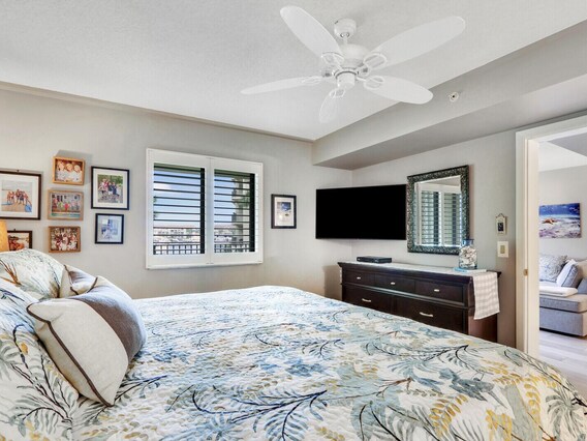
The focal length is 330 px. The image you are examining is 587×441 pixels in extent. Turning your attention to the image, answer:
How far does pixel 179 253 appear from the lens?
3582 mm

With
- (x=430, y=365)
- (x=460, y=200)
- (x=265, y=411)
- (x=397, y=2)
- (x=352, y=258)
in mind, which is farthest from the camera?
(x=352, y=258)

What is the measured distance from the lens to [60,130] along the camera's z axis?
3081 mm

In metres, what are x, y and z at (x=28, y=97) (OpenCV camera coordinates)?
(-2.34, -1.08, 2.96)

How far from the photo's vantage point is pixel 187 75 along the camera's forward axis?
8.76ft

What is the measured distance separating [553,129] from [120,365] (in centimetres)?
330

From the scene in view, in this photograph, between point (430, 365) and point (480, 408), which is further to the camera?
point (430, 365)

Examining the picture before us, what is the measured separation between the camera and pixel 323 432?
0.80 m

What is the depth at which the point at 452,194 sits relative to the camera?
3.54 metres

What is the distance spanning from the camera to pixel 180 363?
121 centimetres

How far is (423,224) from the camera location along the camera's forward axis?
385cm

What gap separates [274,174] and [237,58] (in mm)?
1947

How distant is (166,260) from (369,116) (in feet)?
8.70

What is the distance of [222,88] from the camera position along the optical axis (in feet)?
9.55

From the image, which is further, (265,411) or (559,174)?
(559,174)

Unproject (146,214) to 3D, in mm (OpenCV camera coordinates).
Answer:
(-1507, -58, 3419)

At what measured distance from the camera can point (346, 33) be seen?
201 cm

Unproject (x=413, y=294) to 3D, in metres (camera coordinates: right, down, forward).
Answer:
(1.22, 0.75, 3.36)

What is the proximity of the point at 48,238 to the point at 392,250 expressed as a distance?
12.1ft

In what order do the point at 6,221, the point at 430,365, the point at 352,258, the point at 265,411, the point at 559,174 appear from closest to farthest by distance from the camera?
the point at 265,411, the point at 430,365, the point at 6,221, the point at 352,258, the point at 559,174

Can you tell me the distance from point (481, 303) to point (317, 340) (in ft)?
6.92

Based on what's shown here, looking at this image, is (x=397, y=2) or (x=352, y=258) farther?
(x=352, y=258)

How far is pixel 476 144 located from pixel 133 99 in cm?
337
